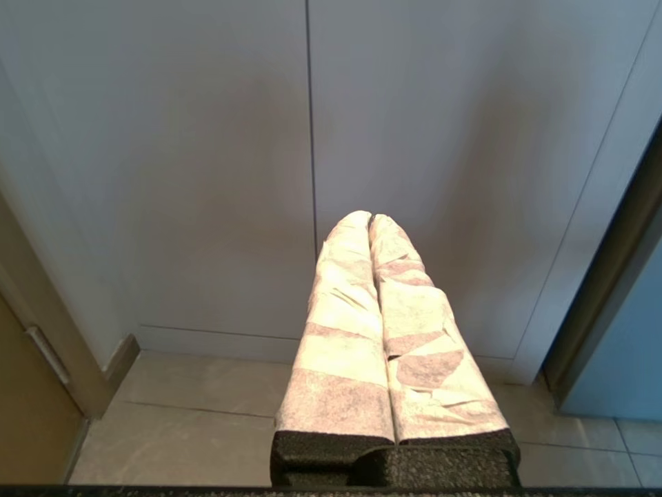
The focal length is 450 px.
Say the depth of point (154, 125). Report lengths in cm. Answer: about 77.7 centimetres
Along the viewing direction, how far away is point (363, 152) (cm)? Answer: about 77.3 centimetres
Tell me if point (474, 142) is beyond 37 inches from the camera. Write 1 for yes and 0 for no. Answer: 0
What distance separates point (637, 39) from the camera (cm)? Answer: about 61.9 centimetres
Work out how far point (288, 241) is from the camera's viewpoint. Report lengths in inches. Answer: about 36.1 inches
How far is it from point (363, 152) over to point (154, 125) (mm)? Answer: about 360 millimetres
